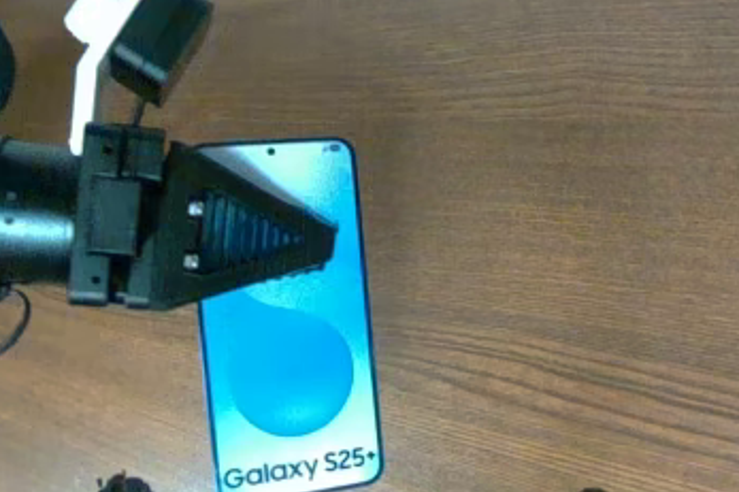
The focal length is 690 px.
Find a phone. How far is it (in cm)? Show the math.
Position in the image: (290, 369)
Endpoints: (201, 328), (367, 312)
Apparent size = sqrt((367 - 201)^2 + (328 - 312)^2) = 167 px
Physical size: about 7.2 cm
Distance = focal length * physical size / apparent size = 690 * 7.2 / 167 = 29.7 cm
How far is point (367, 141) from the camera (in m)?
0.47
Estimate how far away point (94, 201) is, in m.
0.24
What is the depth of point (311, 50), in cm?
51.6
